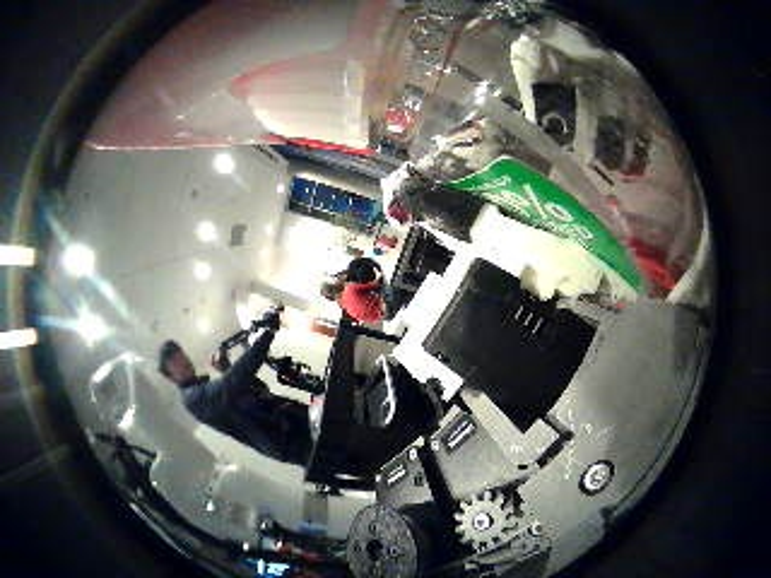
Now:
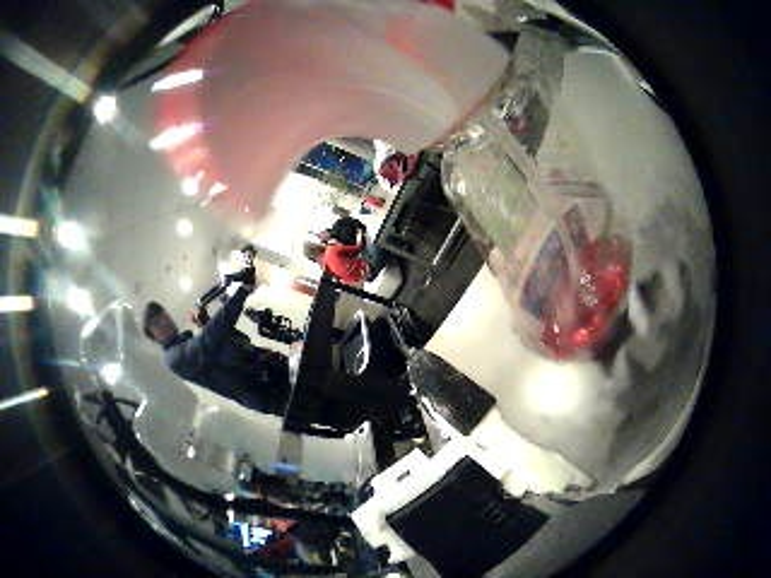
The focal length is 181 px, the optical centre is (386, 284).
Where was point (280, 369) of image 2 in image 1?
[300, 419]
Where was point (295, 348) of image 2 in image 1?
[315, 397]
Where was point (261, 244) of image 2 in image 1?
[279, 287]
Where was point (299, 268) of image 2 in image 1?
[318, 309]
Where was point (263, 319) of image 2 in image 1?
[283, 366]
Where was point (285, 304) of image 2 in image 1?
[304, 347]
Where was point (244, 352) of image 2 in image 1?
[263, 401]
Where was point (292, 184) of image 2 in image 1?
[305, 227]
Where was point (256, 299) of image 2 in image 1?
[275, 345]
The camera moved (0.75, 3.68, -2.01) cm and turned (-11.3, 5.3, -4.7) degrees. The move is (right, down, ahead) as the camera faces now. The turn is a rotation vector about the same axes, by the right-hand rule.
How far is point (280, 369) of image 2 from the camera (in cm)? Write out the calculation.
Match in image 1: (300, 419)
Lens distortion: too large to triangulate
Estimated depth ~ 78.6 cm
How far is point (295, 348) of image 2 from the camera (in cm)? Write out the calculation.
Match in image 1: (315, 397)
Lens distortion: too large to triangulate
Estimated depth ~ 56.6 cm
